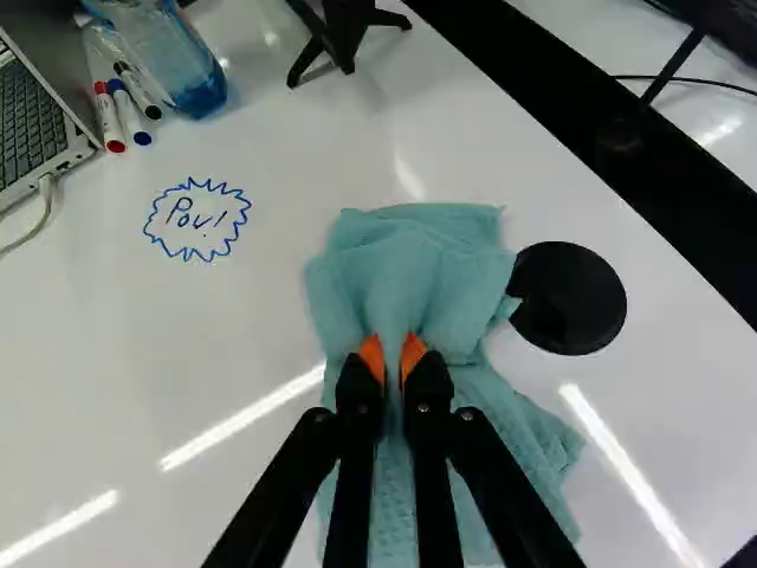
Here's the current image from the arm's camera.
### Would you mind estimating how wide the black disc at pixel (568, 299) is? A rough figure will do.
77mm

### I want to know how far the small black stand at pixel (344, 28) is from the camera. A rough figure will do.
225mm

### Range to the black disc at pixel (568, 299)? A rough figure will do.
212mm

### Ranking the towel at pixel (414, 266) and the blue-tinted bottle at pixel (179, 71) by distance from the camera, which comes out farther?
The blue-tinted bottle

